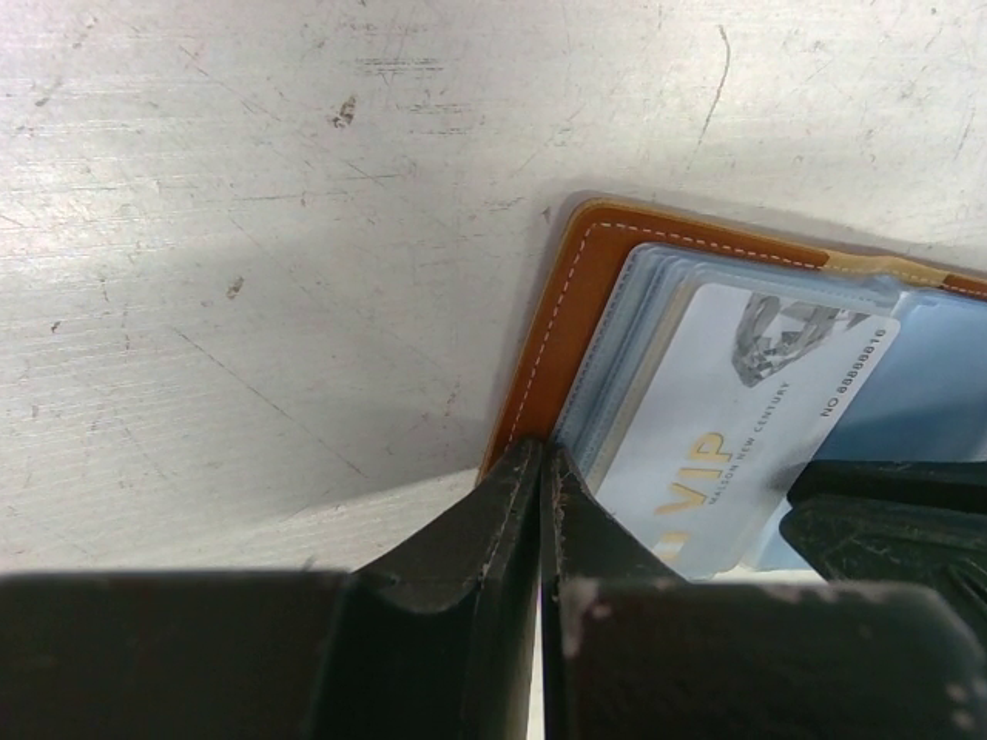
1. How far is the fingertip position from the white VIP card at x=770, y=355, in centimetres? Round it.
5 cm
